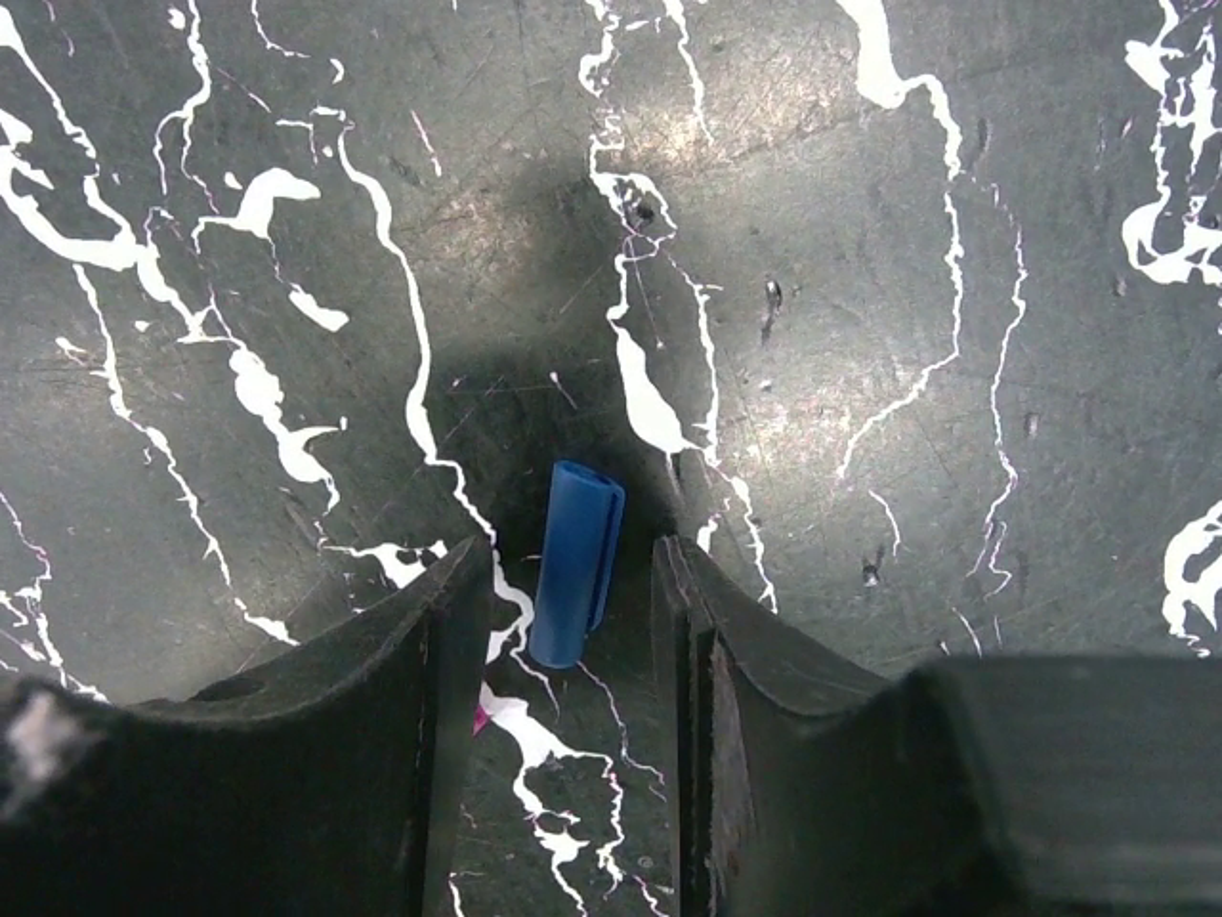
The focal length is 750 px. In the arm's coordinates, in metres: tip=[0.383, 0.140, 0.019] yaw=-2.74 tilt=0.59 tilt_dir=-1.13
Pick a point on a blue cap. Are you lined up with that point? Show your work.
Blue cap: at (587, 501)
Where the gripper would land: (571, 550)
Offset right in the picture: about 0.003 m
Offset up in the picture: about 0.013 m
Picture right, in the arm's axes = (cos(yaw), sin(yaw)) = (cos(-2.74), sin(-2.74)) = (-0.920, -0.391)
Picture up, in the arm's axes = (-sin(yaw), cos(yaw)) = (0.391, -0.920)
Move = offset right * picture right + offset up * picture up = 0.003 * (-0.920, -0.391) + 0.013 * (0.391, -0.920) = (0.002, -0.013) m
Target = tip + move = (0.383, 0.140) + (0.002, -0.013) = (0.385, 0.127) m
Length of the move = sqrt(0.002^2 + (-0.013)^2) = 0.013 m
Lined up (within 0.02 m)? 0.013 < 0.02, so yes
